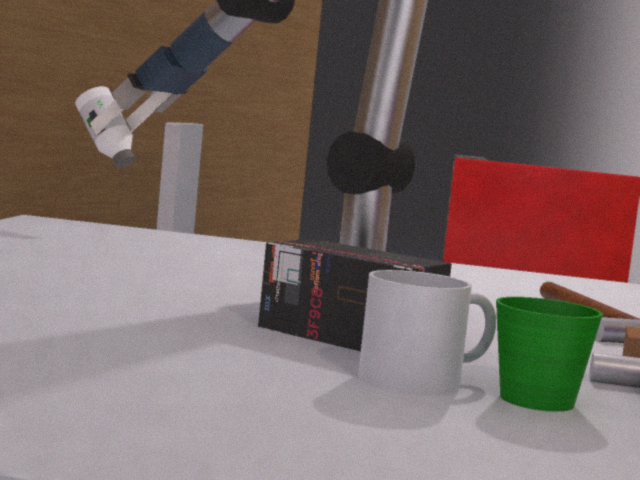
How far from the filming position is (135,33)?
196.54 inches

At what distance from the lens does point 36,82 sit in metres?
4.508

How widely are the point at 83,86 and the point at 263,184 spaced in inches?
62.01

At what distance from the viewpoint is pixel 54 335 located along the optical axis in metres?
0.953

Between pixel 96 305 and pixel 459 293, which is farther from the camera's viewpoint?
pixel 96 305

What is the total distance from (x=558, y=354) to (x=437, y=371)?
9.8 cm

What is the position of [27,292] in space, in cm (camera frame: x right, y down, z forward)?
(-31.1, 5.6, 113.9)

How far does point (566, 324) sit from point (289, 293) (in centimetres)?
30.9

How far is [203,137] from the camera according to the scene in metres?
5.554

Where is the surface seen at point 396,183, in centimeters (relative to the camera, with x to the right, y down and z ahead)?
(9.0, -6.7, 126.6)

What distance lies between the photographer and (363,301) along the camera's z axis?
39.74 inches

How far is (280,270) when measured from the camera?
3.480 feet

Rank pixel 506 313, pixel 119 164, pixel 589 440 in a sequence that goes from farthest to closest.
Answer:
1. pixel 119 164
2. pixel 506 313
3. pixel 589 440

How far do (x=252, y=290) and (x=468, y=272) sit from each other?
478mm

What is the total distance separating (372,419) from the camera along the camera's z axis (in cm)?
78.8

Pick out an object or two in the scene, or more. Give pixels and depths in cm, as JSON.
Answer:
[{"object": "bottle", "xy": [113, 131], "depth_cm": 153.2}]

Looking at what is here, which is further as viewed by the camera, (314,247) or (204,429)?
(314,247)

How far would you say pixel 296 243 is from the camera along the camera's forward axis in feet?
3.559
